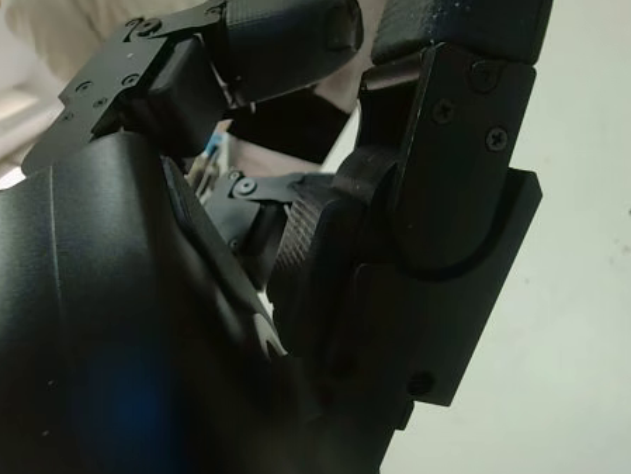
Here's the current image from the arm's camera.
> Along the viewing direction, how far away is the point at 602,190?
About 18.3 cm from the camera.
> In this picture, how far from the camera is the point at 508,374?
19.0 cm or so.
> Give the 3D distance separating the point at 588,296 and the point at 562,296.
approx 1.1 cm
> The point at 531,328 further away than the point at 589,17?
no
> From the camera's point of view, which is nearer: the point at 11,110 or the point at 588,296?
That would be the point at 588,296.
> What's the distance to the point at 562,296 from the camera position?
It's 18.0 cm away.
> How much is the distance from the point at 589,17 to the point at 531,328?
It's about 16.9 cm.
